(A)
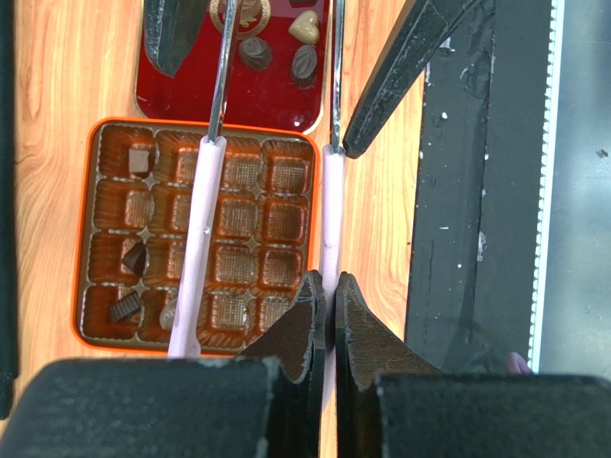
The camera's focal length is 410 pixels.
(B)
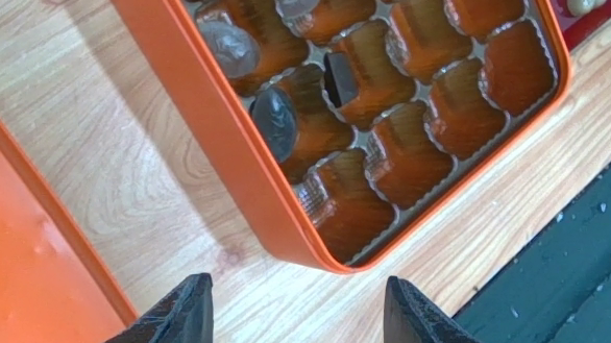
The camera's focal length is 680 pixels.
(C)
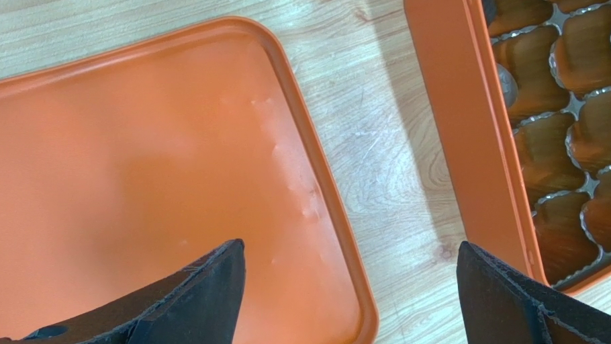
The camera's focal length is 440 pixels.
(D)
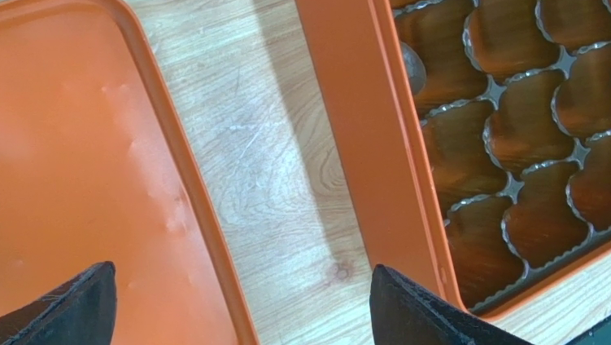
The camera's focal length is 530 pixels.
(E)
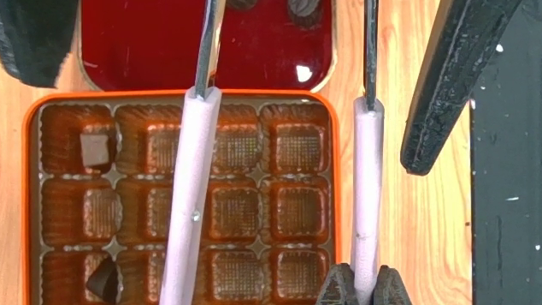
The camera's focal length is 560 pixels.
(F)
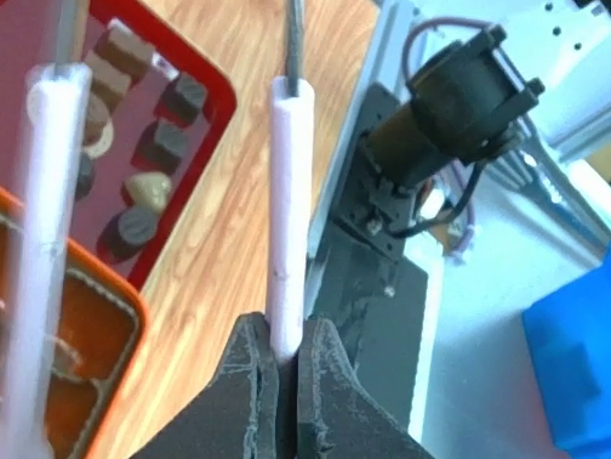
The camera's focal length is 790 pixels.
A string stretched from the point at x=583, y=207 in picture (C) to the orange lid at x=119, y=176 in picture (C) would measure 23.3 cm.
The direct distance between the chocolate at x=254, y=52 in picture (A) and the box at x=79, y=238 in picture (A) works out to 21.3 cm.
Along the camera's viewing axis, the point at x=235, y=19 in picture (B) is 30.7 cm out.
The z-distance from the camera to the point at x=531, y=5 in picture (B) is 36.1 cm.
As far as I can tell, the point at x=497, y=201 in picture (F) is 79.7 cm from the camera.
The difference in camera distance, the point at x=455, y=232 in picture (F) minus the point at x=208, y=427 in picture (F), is 61.7 cm.
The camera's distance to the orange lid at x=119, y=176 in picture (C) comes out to 20.8 cm.
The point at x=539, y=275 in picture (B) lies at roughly 43.7 cm from the camera.
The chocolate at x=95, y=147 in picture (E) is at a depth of 36.7 cm.
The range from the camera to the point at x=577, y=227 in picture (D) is 26.8 cm.
